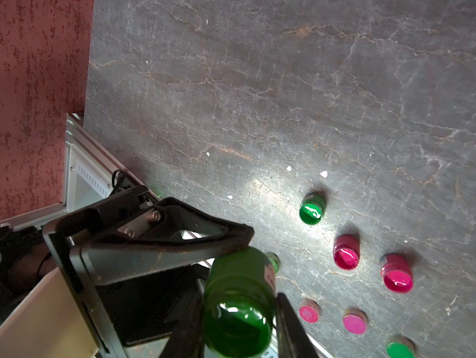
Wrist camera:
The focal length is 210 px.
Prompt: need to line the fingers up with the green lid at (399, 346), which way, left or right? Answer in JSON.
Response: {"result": "right"}

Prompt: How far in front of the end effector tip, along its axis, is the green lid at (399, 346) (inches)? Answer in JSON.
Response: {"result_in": 4.4}

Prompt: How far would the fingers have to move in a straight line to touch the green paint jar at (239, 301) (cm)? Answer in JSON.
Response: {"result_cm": 1.6}

